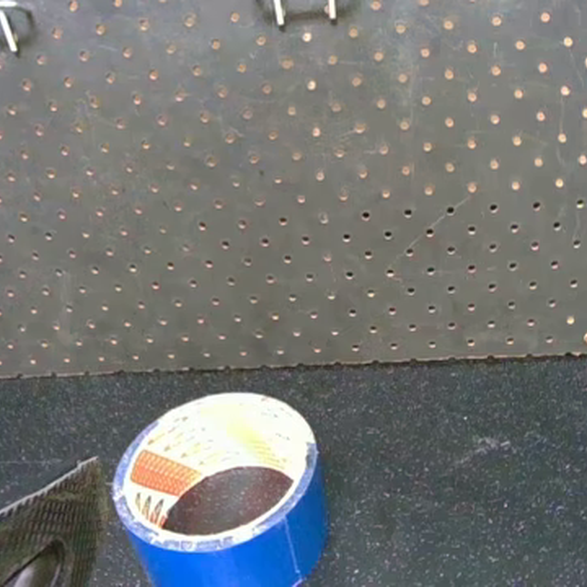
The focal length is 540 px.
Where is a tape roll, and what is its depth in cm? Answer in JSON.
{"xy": [217, 478], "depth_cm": 30.7}
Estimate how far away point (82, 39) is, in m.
0.301
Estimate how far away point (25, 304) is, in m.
0.376
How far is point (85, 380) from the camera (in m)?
0.393
